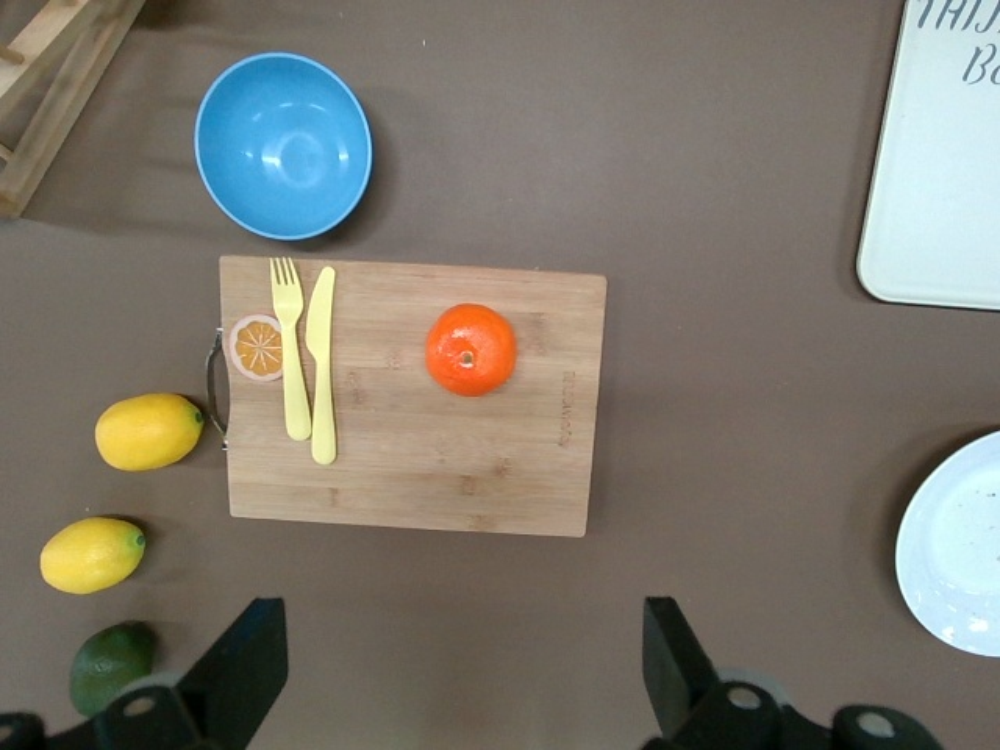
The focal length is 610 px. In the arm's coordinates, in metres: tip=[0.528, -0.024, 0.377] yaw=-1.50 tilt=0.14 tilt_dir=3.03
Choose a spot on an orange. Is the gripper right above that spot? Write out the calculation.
Orange: pixel (471, 349)
Spot straight below the gripper: (502, 369)
Error right in the picture ≈ -0.023 m
Error up in the picture ≈ 0.018 m
Picture right, in the arm's axes = (cos(yaw), sin(yaw)) = (cos(-1.50), sin(-1.50)) = (0.071, -0.997)
Picture up, in the arm's axes = (-sin(yaw), cos(yaw)) = (0.997, 0.071)
Move = error right * picture right + error up * picture up = -0.023 * (0.071, -0.997) + 0.018 * (0.997, 0.071) = (0.016, 0.024) m
Goal = tip + move = (0.528, -0.024) + (0.016, 0.024) = (0.544, 0.000) m
Length of the move = sqrt(0.016^2 + 0.024^2) = 0.029 m
Lined up (within 0.02 m)? 0.029 >= 0.02, so no
